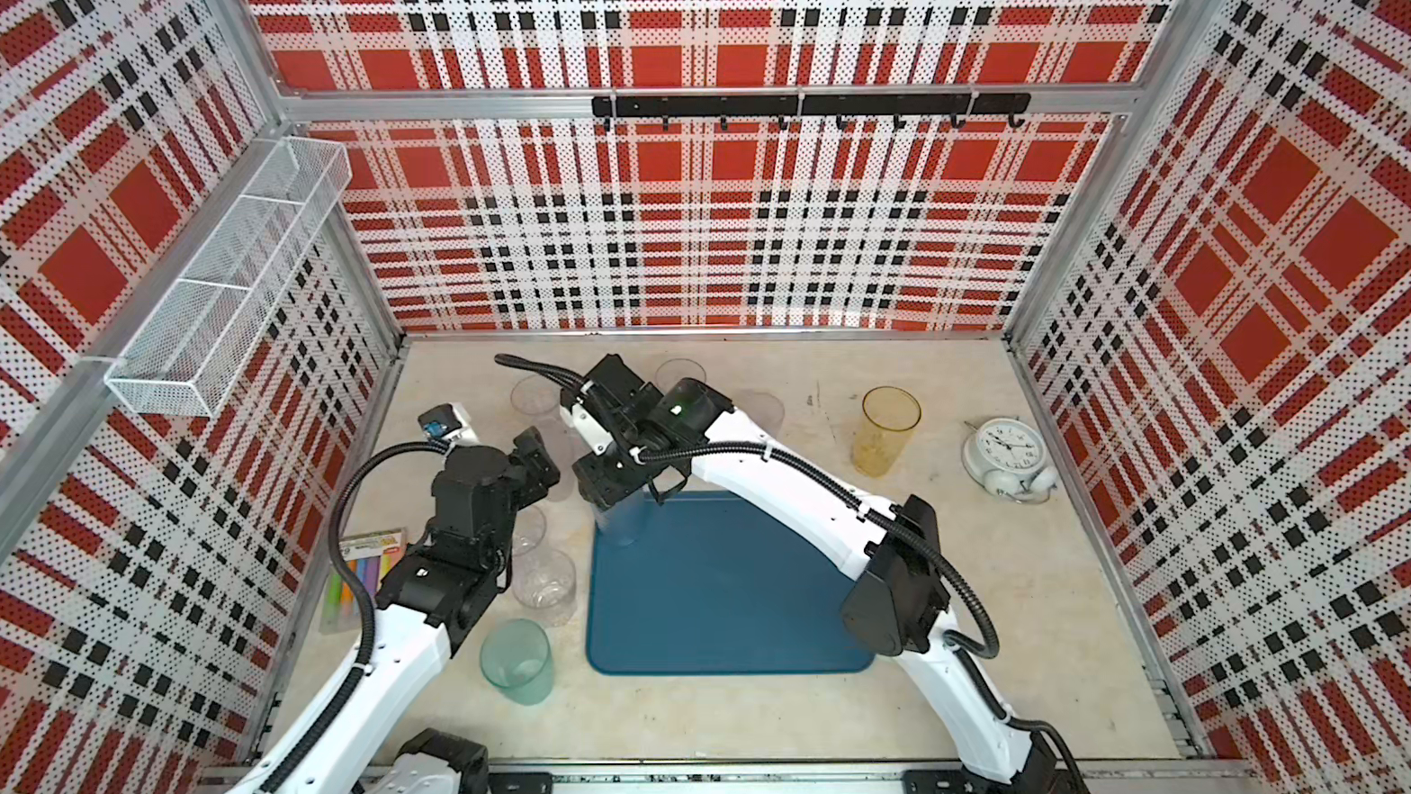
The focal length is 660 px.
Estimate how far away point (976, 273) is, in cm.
118.3
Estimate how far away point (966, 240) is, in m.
1.124
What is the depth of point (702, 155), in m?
1.003
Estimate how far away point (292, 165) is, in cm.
91.7
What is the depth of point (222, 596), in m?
0.818
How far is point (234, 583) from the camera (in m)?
0.841
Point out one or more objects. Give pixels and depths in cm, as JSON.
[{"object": "yellow plastic cup", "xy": [887, 420], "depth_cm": 93.3}, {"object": "green textured plastic cup", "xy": [517, 663], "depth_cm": 84.9}, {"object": "teal plastic tray", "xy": [678, 583], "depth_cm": 91.1}, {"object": "white alarm clock", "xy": [1005, 456], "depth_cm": 100.9}, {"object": "white wire mesh basket", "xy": [202, 333], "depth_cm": 71.5}, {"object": "black hook rail", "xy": [660, 106], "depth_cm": 89.7}]
